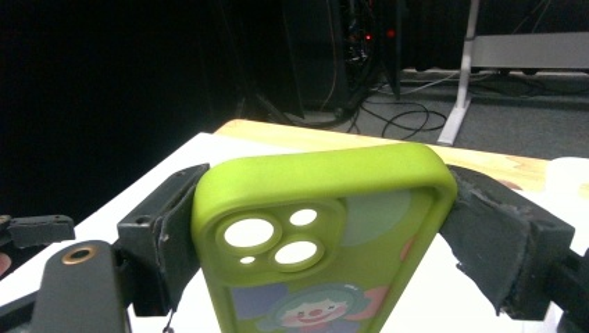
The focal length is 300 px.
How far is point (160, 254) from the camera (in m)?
0.07
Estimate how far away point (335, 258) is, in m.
0.09
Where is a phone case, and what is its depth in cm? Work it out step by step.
Pixel: (317, 222)
Edge pixels: (199, 255), (434, 233)
Size in pixels = √((434 - 199)² + (255 - 233)²) = 236 px
Physical size ≈ 6.8 cm
Distance = focal length · physical size / size in pixels = 300 · 6.8 / 236 = 8.6 cm
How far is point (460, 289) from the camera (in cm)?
28.3
